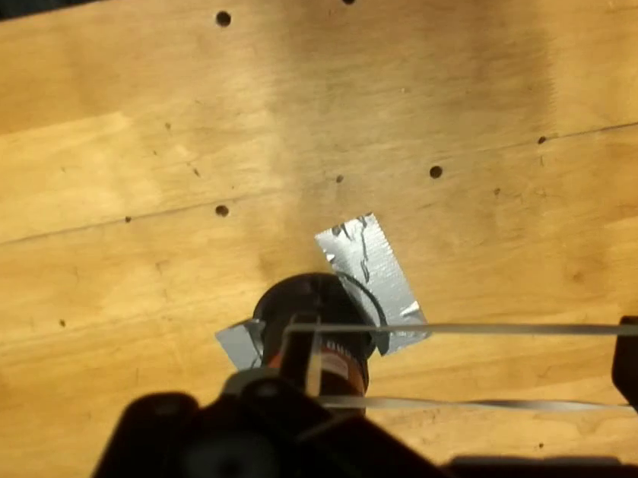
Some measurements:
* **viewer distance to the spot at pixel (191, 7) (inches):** 14.1
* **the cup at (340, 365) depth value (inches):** 14.4
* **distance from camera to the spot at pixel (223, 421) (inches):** 4.5
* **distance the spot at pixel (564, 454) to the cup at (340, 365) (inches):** 11.8
